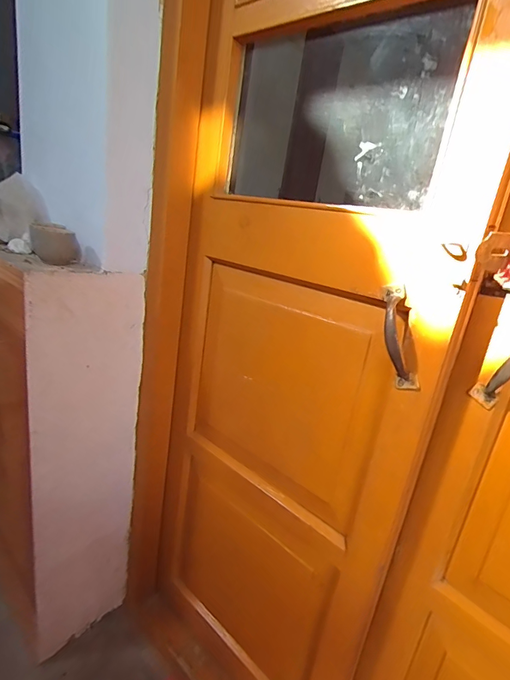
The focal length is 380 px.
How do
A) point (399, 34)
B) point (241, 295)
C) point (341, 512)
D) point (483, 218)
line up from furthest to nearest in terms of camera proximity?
point (241, 295)
point (341, 512)
point (399, 34)
point (483, 218)

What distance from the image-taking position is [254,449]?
2.339 feet

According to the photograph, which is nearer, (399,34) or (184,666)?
(399,34)

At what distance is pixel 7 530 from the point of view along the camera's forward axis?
3.615 feet

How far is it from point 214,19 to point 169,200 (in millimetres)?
300

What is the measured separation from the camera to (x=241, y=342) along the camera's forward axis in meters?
0.721

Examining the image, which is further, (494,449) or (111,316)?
(111,316)

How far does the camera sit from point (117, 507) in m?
0.859

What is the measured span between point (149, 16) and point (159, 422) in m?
0.746

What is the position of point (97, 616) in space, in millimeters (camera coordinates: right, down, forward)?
(-391, 685, 929)

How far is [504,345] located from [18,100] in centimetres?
101.5

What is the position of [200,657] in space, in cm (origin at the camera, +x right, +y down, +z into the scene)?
(-12.7, 74.0, 87.3)

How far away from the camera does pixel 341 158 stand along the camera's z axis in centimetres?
53.4

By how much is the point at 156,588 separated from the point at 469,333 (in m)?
0.963

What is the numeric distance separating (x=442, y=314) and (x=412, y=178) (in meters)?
0.177

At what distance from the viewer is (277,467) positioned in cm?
66.9

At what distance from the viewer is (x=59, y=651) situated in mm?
868

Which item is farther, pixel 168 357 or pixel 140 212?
pixel 168 357

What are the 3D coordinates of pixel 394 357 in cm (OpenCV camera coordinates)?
(17.7, 2.2, 47.6)

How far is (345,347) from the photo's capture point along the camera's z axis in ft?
1.819

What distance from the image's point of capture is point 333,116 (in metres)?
0.540

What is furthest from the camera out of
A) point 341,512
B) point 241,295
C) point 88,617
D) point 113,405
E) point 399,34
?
point 88,617

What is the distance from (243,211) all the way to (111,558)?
2.787 feet
